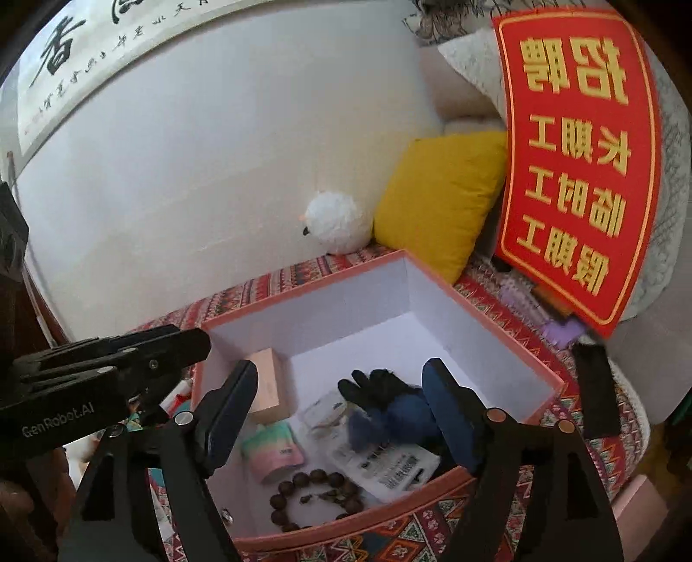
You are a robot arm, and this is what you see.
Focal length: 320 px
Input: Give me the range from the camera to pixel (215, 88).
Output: 551 mm
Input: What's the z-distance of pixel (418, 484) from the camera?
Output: 260 mm
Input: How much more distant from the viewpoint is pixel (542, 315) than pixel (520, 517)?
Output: 197 mm
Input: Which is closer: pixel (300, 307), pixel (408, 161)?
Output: pixel (300, 307)
